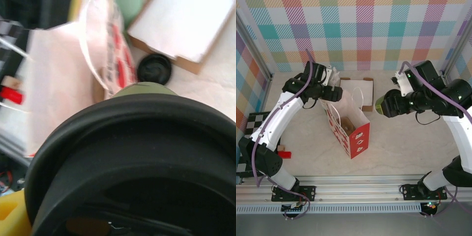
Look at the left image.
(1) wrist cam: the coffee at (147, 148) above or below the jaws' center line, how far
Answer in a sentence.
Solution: In the wrist camera image, the vertical offset of the coffee at (147, 148) from the gripper's pointing line is 4.4 centimetres up.
